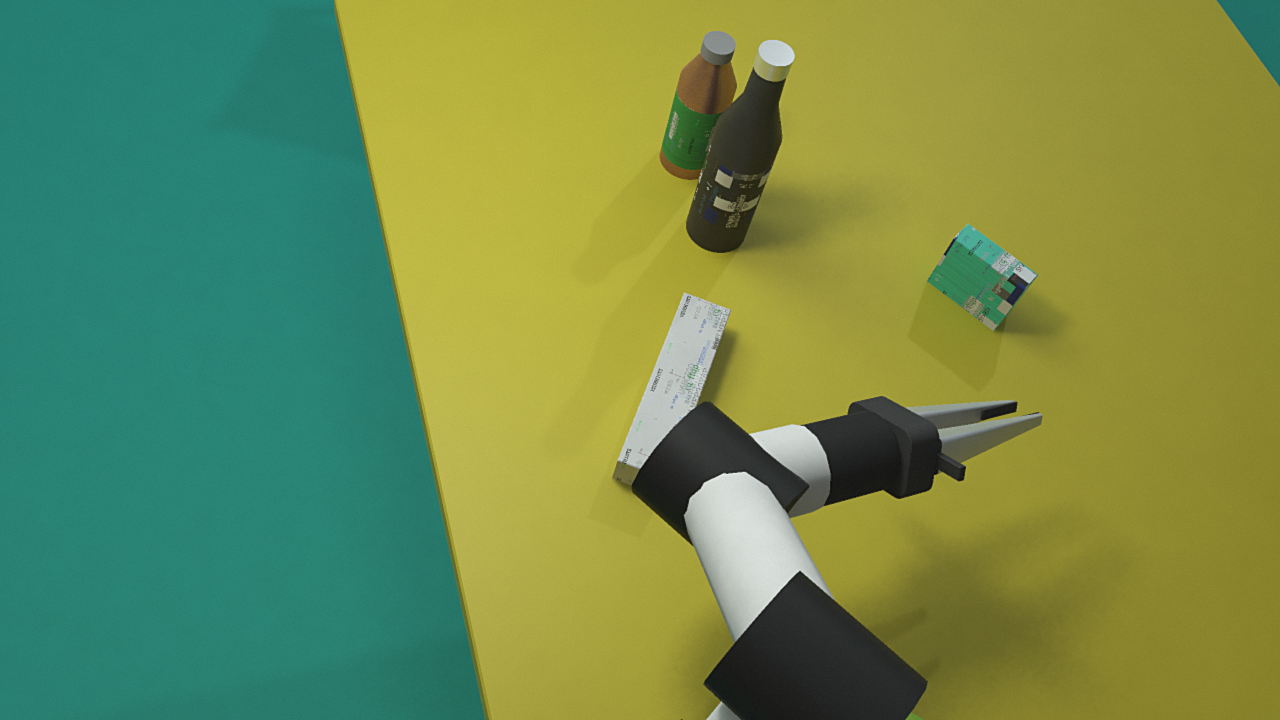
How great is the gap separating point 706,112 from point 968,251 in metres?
0.277

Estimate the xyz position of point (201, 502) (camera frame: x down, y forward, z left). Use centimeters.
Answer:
(22.4, 183.5, 68.9)

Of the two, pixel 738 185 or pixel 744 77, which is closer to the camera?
pixel 738 185

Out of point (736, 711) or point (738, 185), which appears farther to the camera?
point (738, 185)

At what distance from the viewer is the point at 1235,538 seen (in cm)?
105.1

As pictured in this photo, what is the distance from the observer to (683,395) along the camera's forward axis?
997 mm

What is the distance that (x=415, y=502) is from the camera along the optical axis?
1893mm

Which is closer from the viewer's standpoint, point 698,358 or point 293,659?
point 698,358

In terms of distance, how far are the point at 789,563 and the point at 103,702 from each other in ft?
4.421

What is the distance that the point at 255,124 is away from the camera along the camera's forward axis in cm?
225.0

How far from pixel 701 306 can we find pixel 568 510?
0.737ft

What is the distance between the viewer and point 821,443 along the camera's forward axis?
2.647ft

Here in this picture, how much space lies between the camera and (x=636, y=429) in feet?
3.189

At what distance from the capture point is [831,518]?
996mm

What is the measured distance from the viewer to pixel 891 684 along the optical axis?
0.601 m

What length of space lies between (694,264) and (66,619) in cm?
116.9

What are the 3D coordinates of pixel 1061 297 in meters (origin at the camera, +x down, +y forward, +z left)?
(-0.063, 1.169, -0.422)

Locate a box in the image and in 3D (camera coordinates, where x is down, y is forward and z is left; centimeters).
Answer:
(981, 277), at (-7.8, 110.0, -32.1)
